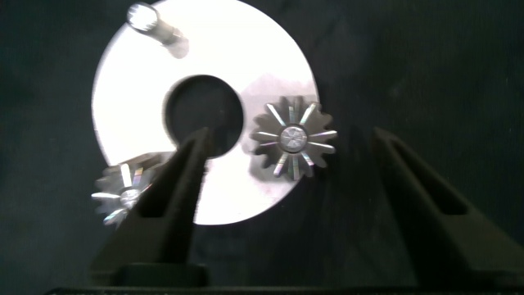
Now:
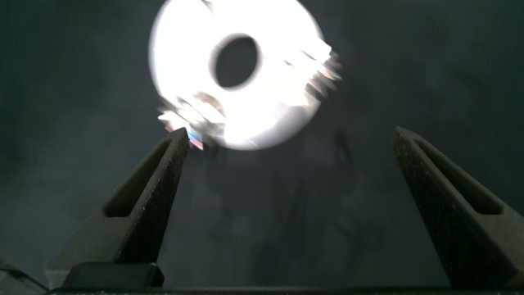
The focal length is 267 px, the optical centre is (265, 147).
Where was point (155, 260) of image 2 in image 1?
on the gripper
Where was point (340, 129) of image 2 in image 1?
[327, 196]
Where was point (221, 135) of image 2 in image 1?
hidden
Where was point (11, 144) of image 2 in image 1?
out of view
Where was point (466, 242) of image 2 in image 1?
on the gripper
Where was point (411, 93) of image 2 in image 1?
[424, 154]
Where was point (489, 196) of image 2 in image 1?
on the gripper
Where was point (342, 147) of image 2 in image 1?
[330, 218]
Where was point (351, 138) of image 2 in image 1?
[342, 208]
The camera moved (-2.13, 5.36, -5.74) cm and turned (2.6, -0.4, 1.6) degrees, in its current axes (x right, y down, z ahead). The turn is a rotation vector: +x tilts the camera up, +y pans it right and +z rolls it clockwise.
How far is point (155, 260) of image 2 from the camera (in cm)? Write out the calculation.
In image 1: it moves with the camera, so can't triangulate
Depth: about 8.9 cm
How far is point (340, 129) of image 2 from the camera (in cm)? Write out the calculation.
In image 1: (327, 196)
Lens distortion: small
With the camera's turn undone = (327, 196) rotated by (-2.6, 0.4, -1.6) degrees = (331, 207)
Shift in y = 207 - 129 = 78 px
Pixels from centre = 207 - 147 = 60 px
Depth = (focal length * move down - pixels from centre * move ahead) / shift = (267 * 5.36 - 60 * (-5.74)) / 78 = (1431.12 - (-344.4)) / 78 = 1775.52 / 78 = 22.8 cm
